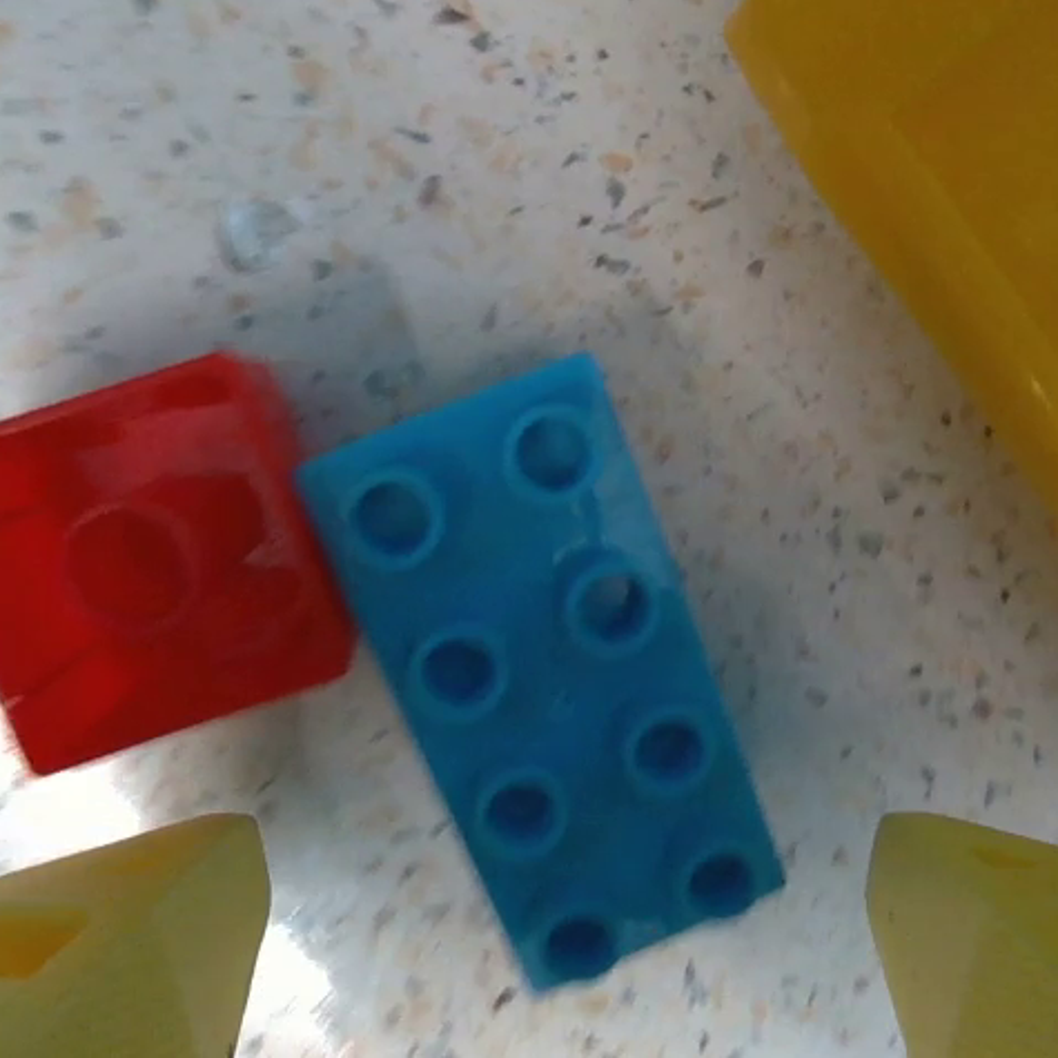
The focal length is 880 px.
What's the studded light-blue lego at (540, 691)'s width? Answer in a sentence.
Width-wise, the studded light-blue lego at (540, 691) comes in at 3.1 cm.
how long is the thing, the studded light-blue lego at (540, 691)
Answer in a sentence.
Lengthwise, the studded light-blue lego at (540, 691) comes in at around 6.2 cm.
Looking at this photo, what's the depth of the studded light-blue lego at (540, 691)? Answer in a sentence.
From the look of it, the studded light-blue lego at (540, 691) is 8.9 cm from the camera.
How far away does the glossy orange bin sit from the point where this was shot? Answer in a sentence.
The glossy orange bin lies at roughly 7.2 cm from the camera.
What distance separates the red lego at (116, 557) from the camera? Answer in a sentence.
In camera coordinates, the red lego at (116, 557) has a depth of 7.9 cm.
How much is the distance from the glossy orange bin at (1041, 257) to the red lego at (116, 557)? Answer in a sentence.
The 3D distance between the glossy orange bin and the red lego at (116, 557) comes to 8.4 cm.
